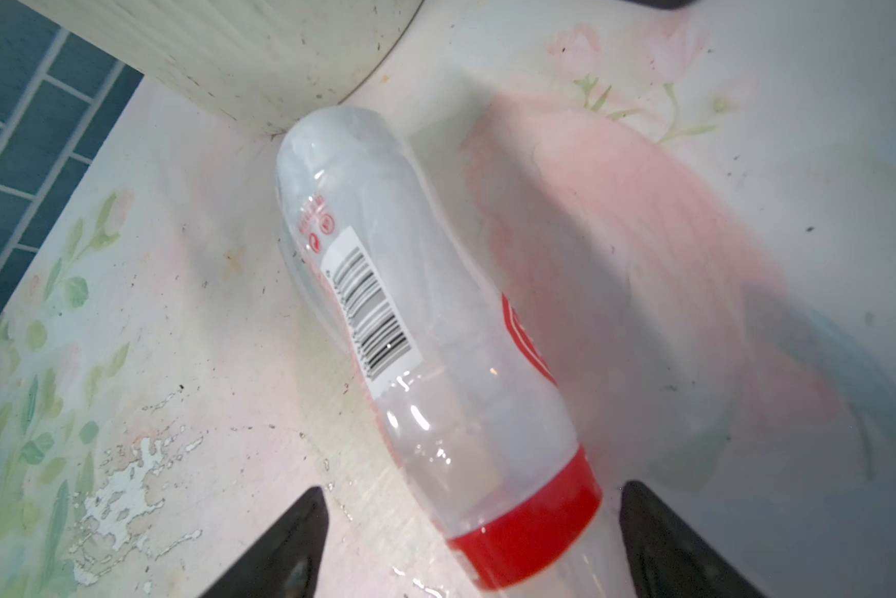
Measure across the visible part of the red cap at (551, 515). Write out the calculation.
Actual span ≈ 3.7 cm
Edge pixels: (474, 570), (597, 484)
Span in the image = √((597 − 474)² + (570 − 484)²) = 150 px
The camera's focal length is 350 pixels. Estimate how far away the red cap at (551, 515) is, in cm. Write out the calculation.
Distance from the camera = focal length × actual span / span in the image = 350 × 3.7 / 150 = 8.6 cm
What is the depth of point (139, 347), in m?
0.255
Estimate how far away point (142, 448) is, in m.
0.229
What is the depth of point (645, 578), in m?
0.081
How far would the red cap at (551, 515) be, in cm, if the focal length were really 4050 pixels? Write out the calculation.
Distance from the camera = focal length × actual span / span in the image = 4050 × 3.7 / 150 = 99.9 cm
